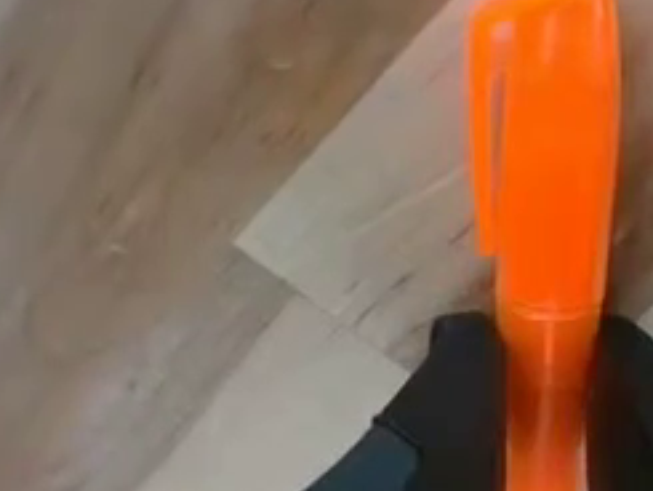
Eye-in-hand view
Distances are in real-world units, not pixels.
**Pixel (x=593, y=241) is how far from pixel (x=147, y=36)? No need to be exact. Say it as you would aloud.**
four centimetres

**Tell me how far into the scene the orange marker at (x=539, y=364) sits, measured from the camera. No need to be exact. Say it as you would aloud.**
eight centimetres

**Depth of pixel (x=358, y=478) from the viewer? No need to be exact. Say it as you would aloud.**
seven centimetres

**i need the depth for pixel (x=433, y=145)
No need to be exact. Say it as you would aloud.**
seven centimetres

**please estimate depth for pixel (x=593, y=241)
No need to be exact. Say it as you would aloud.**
eight centimetres

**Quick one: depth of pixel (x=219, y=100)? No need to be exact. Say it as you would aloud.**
seven centimetres

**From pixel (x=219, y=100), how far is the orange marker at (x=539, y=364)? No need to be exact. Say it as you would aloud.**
four centimetres

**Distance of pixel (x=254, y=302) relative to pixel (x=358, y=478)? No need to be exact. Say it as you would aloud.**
two centimetres

